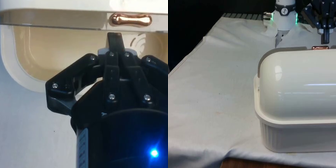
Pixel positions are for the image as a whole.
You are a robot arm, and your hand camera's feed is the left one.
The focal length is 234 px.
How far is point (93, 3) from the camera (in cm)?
24.9
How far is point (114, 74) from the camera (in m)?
0.15
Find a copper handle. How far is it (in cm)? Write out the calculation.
Location: (130, 19)
Edge pixels: (109, 19), (151, 20)
Apparent span = sqrt((151 - 109)**2 + (20 - 19)**2) = 42 px
Actual span ~ 4.6 cm
Distance from the camera = focal length * actual span / apparent span = 234 * 4.6 / 42 = 25.6 cm
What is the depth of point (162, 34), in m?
0.53
